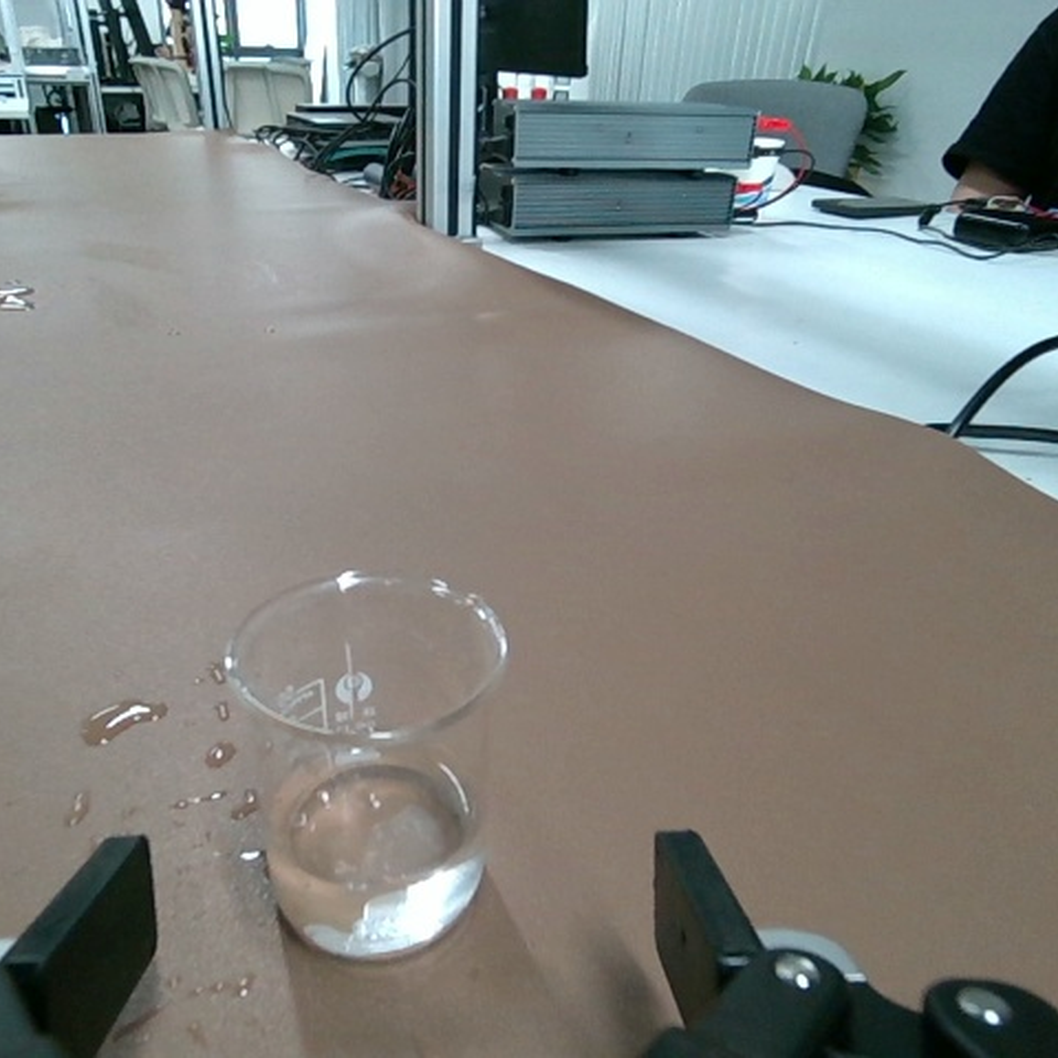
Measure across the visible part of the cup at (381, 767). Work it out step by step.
Physical span ~ 5.6 cm
Endpoints: (260, 755), (484, 778)
Apparent span = sqrt((484 - 260)**2 + (778 - 755)**2) = 225 px
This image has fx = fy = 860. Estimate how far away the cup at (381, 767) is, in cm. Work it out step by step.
Distance = focal length * physical span / apparent span = 860 * 5.6 / 225 = 21.4 cm
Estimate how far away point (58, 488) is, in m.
0.34
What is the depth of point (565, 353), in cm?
49.6
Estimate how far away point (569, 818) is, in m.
0.20
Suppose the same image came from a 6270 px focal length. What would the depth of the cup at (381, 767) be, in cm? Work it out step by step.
Distance = focal length * physical span / apparent span = 6270 * 5.6 / 225 = 156.1 cm
